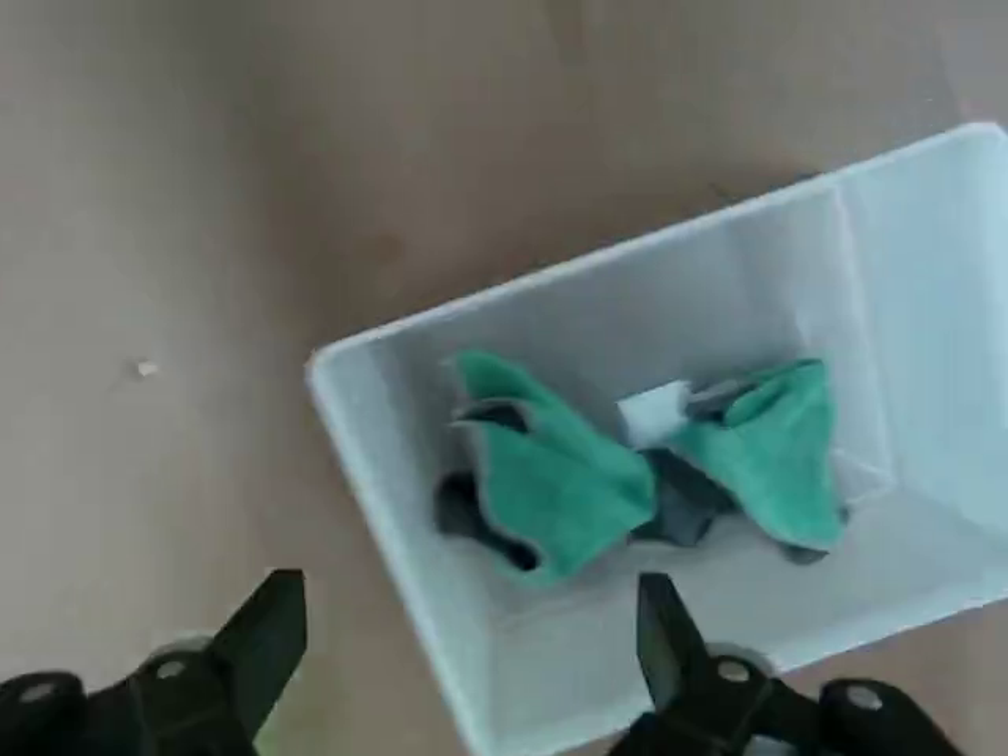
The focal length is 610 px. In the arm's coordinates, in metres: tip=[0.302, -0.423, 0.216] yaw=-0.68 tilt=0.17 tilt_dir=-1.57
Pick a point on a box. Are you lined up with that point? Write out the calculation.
Box: at (662, 300)
Spot straight below the gripper: (459, 378)
Gap right in the image ≈ 0.122 m
Gap up in the image ≈ 0.045 m
Image right, in the arm's axes = (cos(yaw), sin(yaw)) = (cos(-0.68), sin(-0.68)) = (0.778, -0.629)
Image up, in the arm's axes = (-sin(yaw), cos(yaw)) = (0.629, 0.778)
Move = gap right × image right + gap up × image up = 0.122 × (0.778, -0.629) + 0.045 × (0.629, 0.778) = (0.123, -0.042) m
New position = tip + move = (0.302, -0.423) + (0.123, -0.042) = (0.425, -0.465) m
Length of the move = √(0.123² + (-0.042)²) = 0.130 m
Lined up (within 0.02 m)? 0.130 ≥ 0.02, so no
